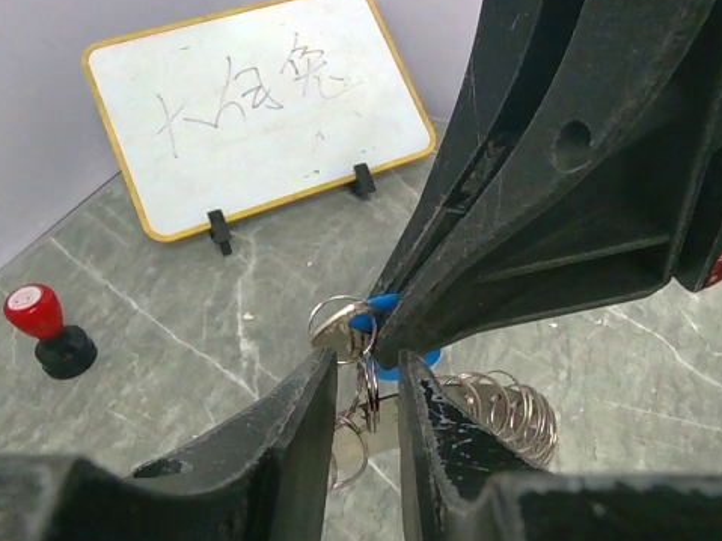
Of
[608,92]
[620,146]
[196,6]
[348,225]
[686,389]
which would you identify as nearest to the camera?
[608,92]

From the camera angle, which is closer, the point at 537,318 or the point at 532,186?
the point at 532,186

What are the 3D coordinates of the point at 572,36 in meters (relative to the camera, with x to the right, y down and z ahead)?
(0.037, -0.041, 0.103)

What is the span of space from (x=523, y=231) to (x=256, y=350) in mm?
367

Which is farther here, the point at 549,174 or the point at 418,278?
the point at 418,278

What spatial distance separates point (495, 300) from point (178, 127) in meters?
0.49

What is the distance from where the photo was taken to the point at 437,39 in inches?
27.38

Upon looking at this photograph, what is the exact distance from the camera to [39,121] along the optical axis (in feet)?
2.00

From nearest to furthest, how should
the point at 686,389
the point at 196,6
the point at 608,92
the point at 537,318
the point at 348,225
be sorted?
1. the point at 608,92
2. the point at 537,318
3. the point at 686,389
4. the point at 348,225
5. the point at 196,6

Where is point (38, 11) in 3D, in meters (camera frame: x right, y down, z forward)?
(-0.304, -0.245, 0.579)

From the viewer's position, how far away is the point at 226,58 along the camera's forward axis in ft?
1.97

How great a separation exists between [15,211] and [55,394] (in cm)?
24.0

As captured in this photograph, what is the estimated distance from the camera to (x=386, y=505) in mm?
372

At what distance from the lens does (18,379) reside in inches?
18.94

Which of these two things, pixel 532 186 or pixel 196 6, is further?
pixel 196 6

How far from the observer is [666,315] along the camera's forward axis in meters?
0.46

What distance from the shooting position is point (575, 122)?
0.352ft

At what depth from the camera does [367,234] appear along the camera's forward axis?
564 mm

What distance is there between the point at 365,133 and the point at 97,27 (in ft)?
1.00

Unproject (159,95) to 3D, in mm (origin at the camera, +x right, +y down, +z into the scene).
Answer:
(-193, -167, 580)

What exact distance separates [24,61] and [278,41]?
9.45 inches

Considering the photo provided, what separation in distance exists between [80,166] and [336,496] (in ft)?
1.59

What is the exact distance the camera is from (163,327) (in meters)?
0.51
